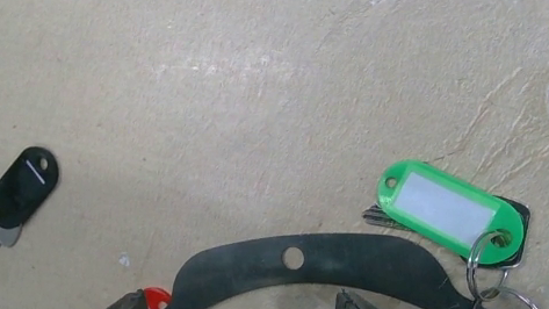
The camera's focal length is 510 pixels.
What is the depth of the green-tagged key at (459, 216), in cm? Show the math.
Actual span ≈ 4.9 cm
Edges: (381, 180), (520, 245)
Span in the image = √((520 - 381)² + (245 - 180)²) = 153 px
Distance = focal length × actual span / span in the image = 510 × 4.9 / 153 = 16.3 cm
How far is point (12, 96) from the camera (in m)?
0.234
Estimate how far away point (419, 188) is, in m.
0.171
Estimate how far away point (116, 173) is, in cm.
21.9
